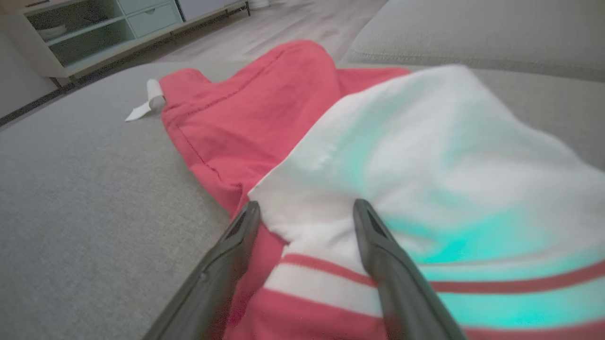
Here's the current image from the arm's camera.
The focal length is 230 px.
Query: Not the pixel distance, the real one: how far is the spot at pixel column 226, row 250 from the spot at pixel column 259, row 73? I need it in millimeters. Use a full sentence.
Result: Between the spot at pixel column 226, row 250 and the spot at pixel column 259, row 73, the distance is 140 mm.
Query: Straight-line distance, the spot at pixel column 439, row 26 to the spot at pixel column 493, row 117? I need it in millimeters. Use a full sentence.
Result: The distance of the spot at pixel column 439, row 26 from the spot at pixel column 493, row 117 is about 451 mm.
Query: how far away is the spot at pixel column 306, row 172 from the camera in this shot
I need it in millimeters. Use a full sentence.
Result: The camera is separated from the spot at pixel column 306, row 172 by 103 mm.
Query: need distance the spot at pixel column 306, row 172 to the spot at pixel column 55, row 284
I need it in millimeters. Use a full sentence.
Result: Going straight from the spot at pixel column 306, row 172 to the spot at pixel column 55, row 284 covers 156 mm.
Query: Does the spot at pixel column 493, row 117 appear deeper in the image than the spot at pixel column 55, row 284? (Y/N)
Result: N
Query: distance camera the spot at pixel column 226, row 250
I need it in millimeters. Use a full sentence.
Result: In camera coordinates, the spot at pixel column 226, row 250 has a depth of 79 mm.
